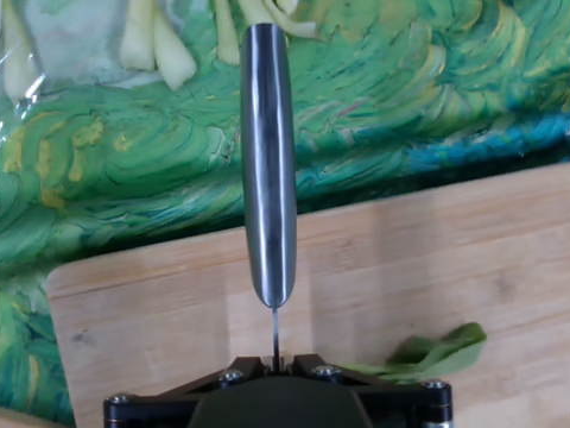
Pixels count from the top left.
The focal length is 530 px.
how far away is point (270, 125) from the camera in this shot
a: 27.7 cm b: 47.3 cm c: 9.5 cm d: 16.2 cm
d

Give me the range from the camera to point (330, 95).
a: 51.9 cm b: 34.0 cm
b

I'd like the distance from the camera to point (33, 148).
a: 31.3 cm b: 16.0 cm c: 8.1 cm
a

